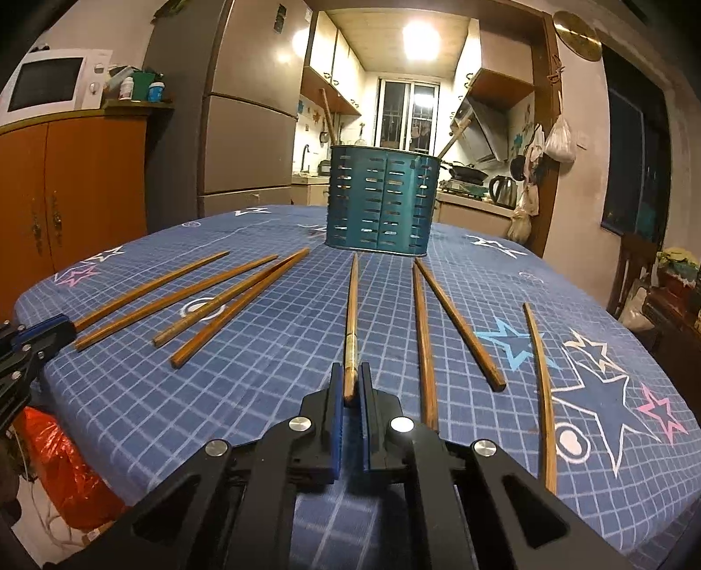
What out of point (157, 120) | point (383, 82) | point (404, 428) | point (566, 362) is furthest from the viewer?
point (383, 82)

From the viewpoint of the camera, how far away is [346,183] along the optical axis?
33.7 cm

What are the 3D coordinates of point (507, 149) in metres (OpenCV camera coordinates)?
(1.247, -1.103, 1.724)

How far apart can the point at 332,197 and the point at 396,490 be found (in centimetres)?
34.2

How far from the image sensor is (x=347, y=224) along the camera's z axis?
354 millimetres

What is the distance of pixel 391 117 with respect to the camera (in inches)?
120.04

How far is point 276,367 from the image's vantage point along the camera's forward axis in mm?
136

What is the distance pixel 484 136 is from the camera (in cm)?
174.4

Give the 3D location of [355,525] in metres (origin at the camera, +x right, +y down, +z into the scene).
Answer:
(0.002, 0.077, 0.062)

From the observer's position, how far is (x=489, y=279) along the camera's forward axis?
1.011 feet

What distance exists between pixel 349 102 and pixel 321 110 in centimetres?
42.1

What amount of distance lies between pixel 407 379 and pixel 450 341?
0.179ft

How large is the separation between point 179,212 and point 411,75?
11.056 feet

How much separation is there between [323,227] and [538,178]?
1.287 meters

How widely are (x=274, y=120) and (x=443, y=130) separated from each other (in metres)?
2.748

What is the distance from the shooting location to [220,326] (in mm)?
164

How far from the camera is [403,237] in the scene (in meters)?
0.356

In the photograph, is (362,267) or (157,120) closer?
(362,267)

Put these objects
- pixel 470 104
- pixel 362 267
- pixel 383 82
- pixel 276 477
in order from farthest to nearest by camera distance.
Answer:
pixel 383 82 > pixel 470 104 > pixel 362 267 > pixel 276 477

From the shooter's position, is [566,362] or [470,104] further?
[470,104]

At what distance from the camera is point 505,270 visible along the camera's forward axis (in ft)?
1.193

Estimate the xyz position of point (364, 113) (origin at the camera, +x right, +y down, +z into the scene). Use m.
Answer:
(0.184, -2.197, 2.991)

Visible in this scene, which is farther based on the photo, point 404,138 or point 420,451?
point 404,138
